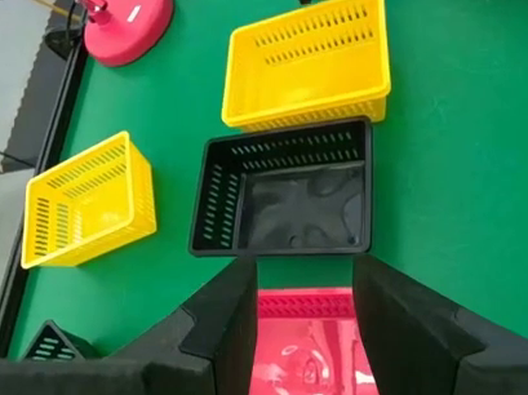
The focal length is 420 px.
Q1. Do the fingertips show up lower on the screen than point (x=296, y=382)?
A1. No

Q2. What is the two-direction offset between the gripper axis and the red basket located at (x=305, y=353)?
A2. 2.0 centimetres right and 17.4 centimetres down

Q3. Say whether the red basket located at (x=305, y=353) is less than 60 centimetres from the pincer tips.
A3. Yes

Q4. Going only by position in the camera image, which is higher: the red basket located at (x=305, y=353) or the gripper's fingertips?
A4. The gripper's fingertips

